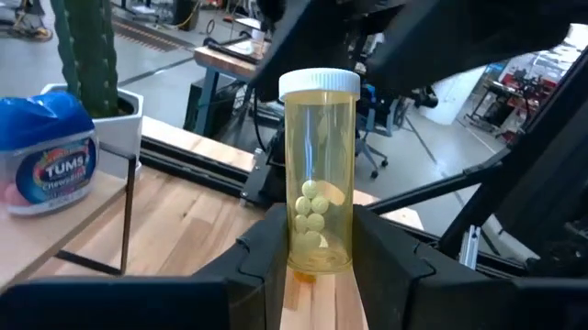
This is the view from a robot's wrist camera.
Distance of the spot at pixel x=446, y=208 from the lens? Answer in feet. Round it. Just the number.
9

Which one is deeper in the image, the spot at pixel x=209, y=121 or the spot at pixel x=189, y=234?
spot at pixel x=209, y=121

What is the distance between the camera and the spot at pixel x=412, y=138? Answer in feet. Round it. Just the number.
13

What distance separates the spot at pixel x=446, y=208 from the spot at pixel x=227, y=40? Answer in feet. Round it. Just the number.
7

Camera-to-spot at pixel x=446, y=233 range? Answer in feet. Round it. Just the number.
2

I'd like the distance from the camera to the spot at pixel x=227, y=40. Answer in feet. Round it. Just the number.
6

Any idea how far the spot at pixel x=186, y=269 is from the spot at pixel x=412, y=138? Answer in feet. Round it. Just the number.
13

